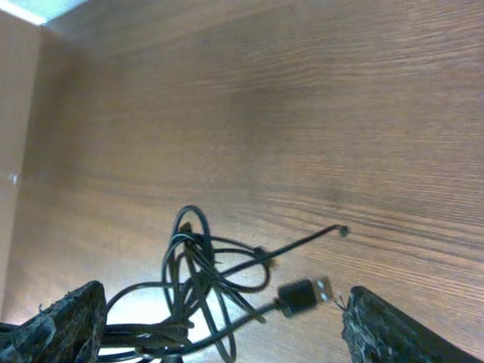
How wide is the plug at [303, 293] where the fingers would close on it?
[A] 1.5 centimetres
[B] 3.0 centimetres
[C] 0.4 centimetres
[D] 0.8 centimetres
B
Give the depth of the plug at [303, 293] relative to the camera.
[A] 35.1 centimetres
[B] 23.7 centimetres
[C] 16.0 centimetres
A
